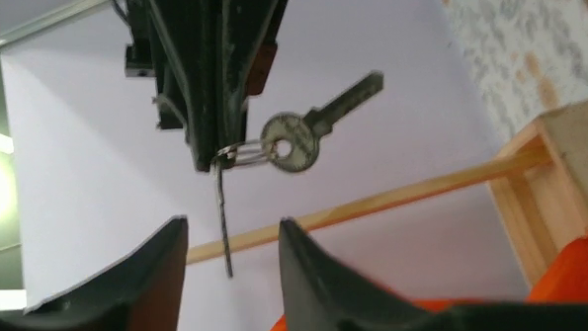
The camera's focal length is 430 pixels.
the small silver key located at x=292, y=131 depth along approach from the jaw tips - 8.0 cm
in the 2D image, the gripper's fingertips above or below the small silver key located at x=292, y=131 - below
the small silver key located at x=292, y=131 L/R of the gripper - right
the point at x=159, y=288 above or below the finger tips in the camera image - below
